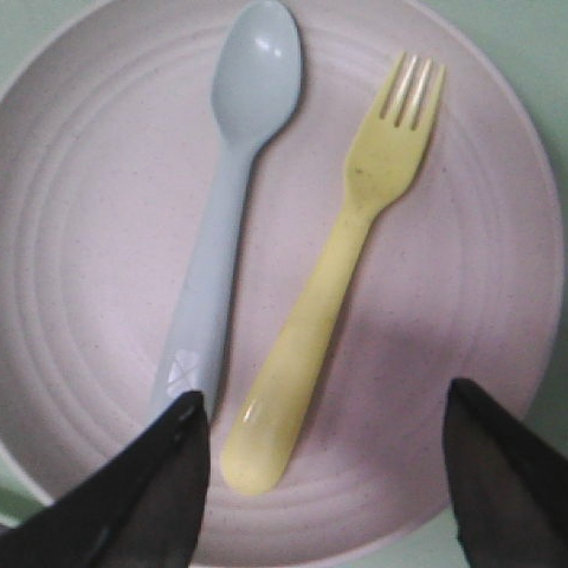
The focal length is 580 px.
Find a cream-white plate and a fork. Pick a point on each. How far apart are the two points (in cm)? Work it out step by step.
Cream-white plate: at (78, 212), depth ≈ 20.9 cm
Fork: at (386, 154), depth ≈ 20.5 cm
Offset across the image ≈ 11.1 cm
Depth offset = 20.9 − 20.5 = 0.4 cm
Distance = √(offset across the image² + depth offset²) = √(11.1² + 0.4²) = 11.1 cm
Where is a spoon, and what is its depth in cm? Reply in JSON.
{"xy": [257, 79], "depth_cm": 20.8}
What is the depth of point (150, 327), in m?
0.20
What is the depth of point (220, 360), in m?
0.20
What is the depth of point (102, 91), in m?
0.21
